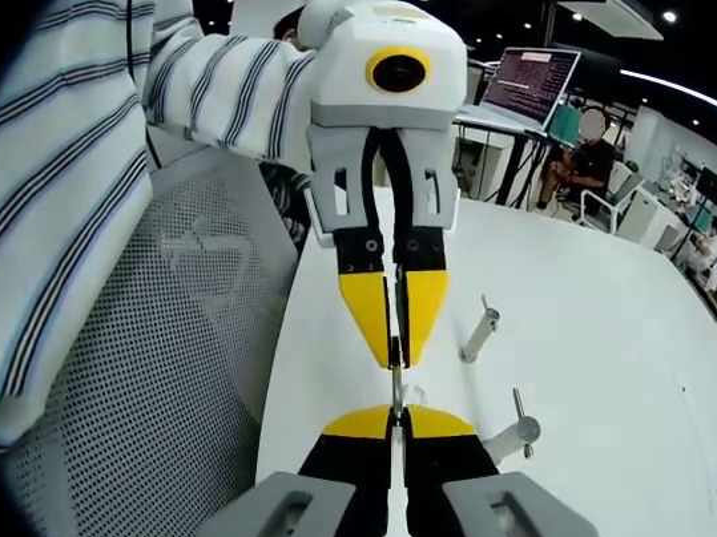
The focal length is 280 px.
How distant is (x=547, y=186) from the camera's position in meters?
1.799

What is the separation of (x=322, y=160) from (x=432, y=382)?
0.649 feet

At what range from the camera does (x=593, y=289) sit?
13.82 inches

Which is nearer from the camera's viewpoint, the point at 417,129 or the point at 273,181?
the point at 417,129

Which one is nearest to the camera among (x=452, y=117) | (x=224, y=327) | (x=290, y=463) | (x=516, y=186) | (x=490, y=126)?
(x=452, y=117)

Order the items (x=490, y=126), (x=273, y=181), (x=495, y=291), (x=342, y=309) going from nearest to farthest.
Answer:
(x=342, y=309)
(x=495, y=291)
(x=490, y=126)
(x=273, y=181)

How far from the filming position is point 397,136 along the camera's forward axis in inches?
5.60

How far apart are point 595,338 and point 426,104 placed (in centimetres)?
36.4

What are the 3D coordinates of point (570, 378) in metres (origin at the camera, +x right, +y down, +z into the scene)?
(0.228, 0.118, 0.225)

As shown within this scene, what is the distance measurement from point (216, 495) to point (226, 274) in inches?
7.46

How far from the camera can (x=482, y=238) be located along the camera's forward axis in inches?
16.67

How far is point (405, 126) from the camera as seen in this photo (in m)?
0.137

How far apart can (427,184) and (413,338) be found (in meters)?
0.079

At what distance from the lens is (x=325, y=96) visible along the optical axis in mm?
115

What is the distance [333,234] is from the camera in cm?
13.1

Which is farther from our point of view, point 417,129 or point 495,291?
point 495,291

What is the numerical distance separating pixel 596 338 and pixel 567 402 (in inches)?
5.33

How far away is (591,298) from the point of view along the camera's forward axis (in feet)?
1.091

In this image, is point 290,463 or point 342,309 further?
point 342,309

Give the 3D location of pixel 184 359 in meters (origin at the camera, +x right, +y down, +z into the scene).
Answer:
(-0.131, 0.065, 0.173)

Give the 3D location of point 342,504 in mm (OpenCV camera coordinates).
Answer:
(-5, 50, 44)

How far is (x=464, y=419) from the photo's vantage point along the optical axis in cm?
19.8

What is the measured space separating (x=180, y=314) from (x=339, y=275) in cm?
14.1
